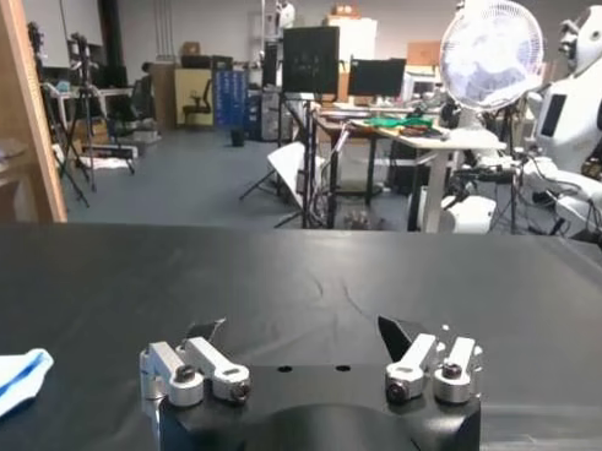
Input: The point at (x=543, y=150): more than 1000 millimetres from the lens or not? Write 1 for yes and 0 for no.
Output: 1
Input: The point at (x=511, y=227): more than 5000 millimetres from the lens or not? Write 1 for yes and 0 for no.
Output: 0
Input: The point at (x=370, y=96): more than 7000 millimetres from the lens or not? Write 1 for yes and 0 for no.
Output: 0
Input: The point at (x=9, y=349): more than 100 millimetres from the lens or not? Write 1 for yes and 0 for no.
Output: 1
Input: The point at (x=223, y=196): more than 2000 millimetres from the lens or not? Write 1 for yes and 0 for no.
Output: 1
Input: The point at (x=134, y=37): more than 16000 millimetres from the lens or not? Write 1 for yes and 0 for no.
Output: 0
